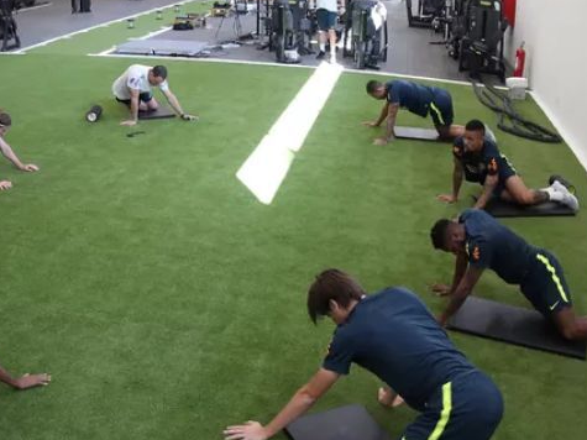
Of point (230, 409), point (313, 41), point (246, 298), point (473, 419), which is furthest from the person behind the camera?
point (313, 41)

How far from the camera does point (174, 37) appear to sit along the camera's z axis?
1451 centimetres

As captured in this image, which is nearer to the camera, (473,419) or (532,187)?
(473,419)

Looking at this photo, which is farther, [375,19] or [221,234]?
[375,19]

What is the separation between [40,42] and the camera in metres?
13.7

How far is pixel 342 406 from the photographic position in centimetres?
398

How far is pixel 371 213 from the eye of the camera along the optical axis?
6371 mm

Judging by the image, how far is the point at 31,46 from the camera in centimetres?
1337

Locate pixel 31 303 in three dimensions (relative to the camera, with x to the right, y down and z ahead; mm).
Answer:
(-1646, 528, 4792)

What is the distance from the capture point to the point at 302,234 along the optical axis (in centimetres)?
598

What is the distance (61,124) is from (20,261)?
356 cm

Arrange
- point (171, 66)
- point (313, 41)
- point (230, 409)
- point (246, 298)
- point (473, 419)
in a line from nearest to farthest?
1. point (473, 419)
2. point (230, 409)
3. point (246, 298)
4. point (171, 66)
5. point (313, 41)

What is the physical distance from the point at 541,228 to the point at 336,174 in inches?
71.4

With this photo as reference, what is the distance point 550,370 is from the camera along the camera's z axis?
4.40m

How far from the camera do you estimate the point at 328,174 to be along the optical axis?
23.7 feet

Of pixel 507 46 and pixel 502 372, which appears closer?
pixel 502 372

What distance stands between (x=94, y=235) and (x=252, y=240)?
46.7 inches

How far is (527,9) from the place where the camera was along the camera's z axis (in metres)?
11.0

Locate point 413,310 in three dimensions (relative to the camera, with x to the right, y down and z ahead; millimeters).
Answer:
(477, 371, 3349)

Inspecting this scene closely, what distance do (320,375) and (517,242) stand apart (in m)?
1.66

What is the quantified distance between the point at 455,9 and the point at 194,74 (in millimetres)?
4559

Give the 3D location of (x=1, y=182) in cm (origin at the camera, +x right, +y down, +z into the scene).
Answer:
(-255, -33, 662)

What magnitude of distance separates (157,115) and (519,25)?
5.59 metres
